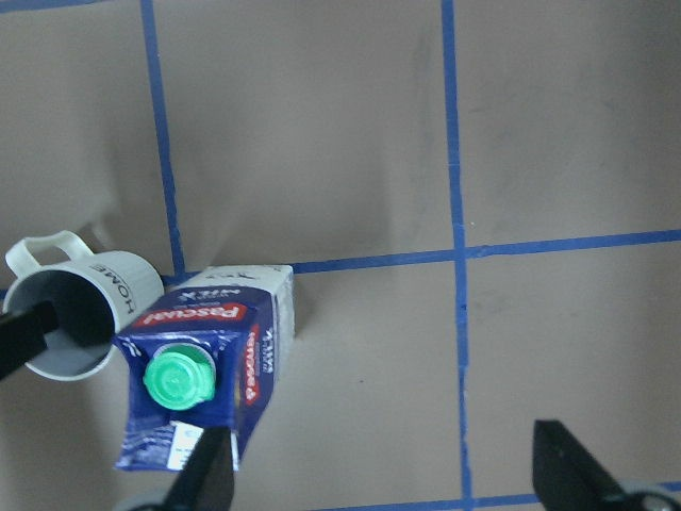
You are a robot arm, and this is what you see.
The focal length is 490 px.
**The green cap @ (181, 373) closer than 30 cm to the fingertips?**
yes

